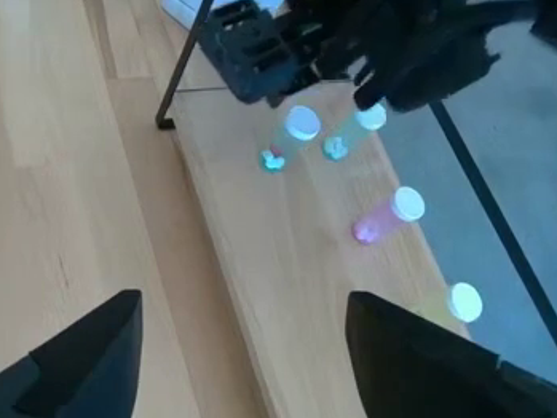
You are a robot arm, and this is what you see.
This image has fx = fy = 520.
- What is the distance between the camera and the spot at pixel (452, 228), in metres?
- Approximately 1.828 metres.
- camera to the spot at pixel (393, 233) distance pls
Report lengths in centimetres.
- Looks like 47.3 centimetres.
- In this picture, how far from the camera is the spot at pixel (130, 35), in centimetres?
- About 50.2 centimetres.
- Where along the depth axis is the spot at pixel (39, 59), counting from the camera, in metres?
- It's 0.445 metres away.
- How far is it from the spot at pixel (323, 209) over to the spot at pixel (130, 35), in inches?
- The distance is about 10.1 inches.
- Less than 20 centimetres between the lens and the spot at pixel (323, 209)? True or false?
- false
